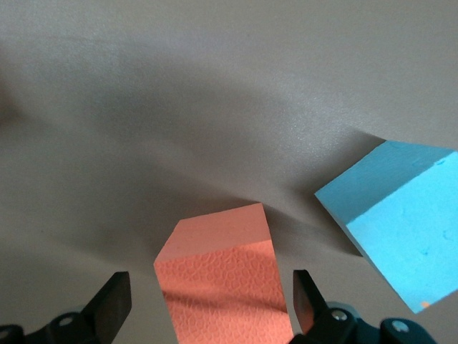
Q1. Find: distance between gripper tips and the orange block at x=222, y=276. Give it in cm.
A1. 3.2

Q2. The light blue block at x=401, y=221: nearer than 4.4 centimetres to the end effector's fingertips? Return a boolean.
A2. False

